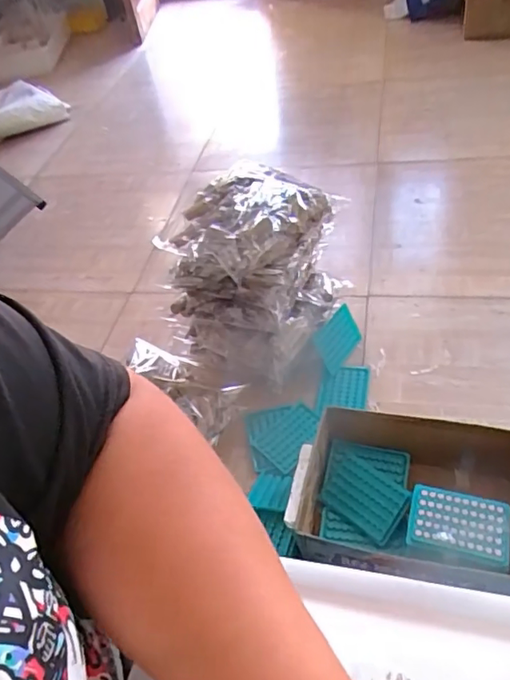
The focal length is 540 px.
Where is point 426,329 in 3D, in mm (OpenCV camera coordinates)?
(380, -24, 1187)

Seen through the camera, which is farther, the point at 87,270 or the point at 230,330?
the point at 87,270

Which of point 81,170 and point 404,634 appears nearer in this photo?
point 404,634

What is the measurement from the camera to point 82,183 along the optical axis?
1.58 metres

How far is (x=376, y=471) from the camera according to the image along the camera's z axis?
88.4 centimetres

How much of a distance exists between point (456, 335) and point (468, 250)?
1.064ft

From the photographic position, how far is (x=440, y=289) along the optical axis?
50.19 inches

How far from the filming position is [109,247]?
4.688 feet

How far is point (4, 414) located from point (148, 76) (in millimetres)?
2247

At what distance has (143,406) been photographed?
0.989ft

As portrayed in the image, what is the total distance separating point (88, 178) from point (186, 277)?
84.3cm

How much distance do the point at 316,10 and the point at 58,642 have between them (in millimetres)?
2571

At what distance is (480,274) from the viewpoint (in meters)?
1.33

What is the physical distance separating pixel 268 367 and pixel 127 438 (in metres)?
0.73

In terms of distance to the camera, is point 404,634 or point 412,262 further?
point 412,262

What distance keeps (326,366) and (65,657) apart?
0.95m

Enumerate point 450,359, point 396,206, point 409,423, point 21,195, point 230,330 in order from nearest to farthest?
1. point 409,423
2. point 230,330
3. point 450,359
4. point 21,195
5. point 396,206

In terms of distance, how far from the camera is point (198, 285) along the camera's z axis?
0.98 metres

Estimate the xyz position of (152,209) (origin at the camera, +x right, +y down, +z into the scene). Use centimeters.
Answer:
(-30.3, -38.6, 158.0)

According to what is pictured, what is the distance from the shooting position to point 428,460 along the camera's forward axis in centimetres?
88.1

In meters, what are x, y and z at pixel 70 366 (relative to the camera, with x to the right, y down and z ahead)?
(-0.093, 0.013, 0.272)

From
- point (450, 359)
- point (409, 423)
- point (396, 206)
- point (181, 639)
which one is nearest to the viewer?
point (181, 639)

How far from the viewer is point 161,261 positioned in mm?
1349
